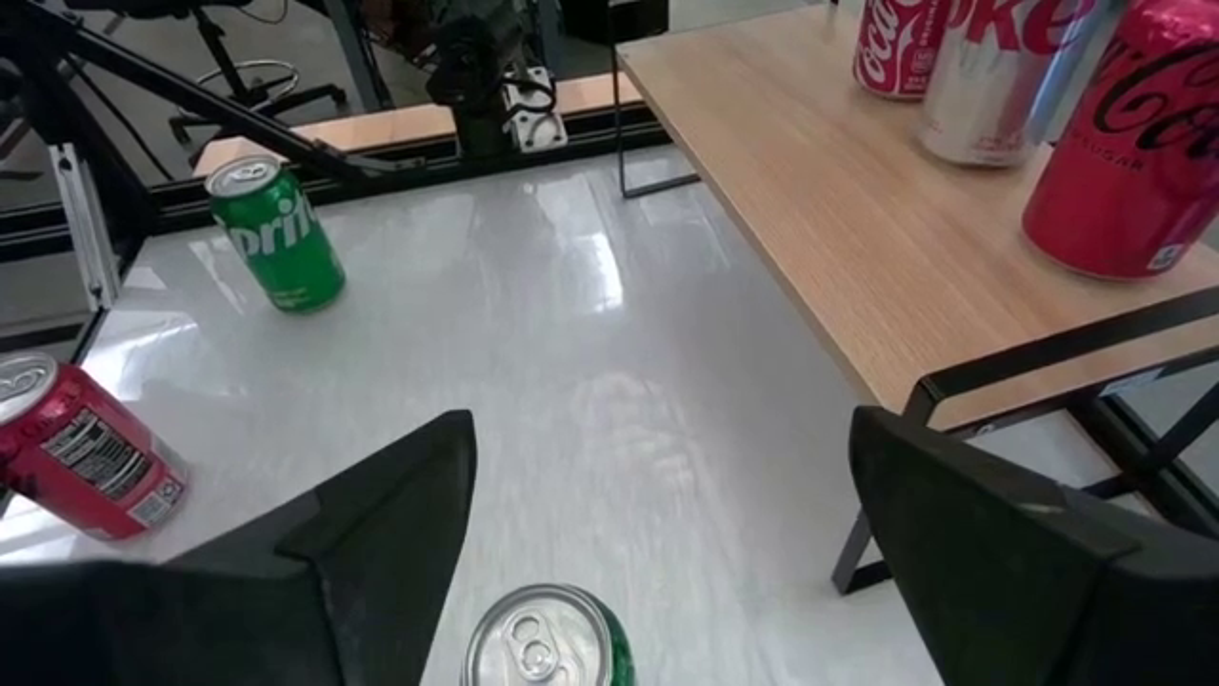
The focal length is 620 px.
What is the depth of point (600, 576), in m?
0.36
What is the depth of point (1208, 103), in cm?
21.8
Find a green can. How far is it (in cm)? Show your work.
Pixel: (263, 212)
Edge pixels: (232, 160), (319, 307)
Span in the image = sqrt((319 - 232)^2 + (307 - 160)^2) = 171 px
Physical span: about 13.2 cm
Depth = focal length * physical span / span in the image = 620 * 13.2 / 171 = 47.9 cm
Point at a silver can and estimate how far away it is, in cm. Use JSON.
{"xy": [1014, 46], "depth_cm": 30.1}
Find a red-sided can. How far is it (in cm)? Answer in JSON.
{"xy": [899, 31], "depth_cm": 38.1}
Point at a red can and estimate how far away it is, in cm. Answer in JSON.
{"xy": [86, 464], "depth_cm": 35.2}
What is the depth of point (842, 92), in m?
0.43
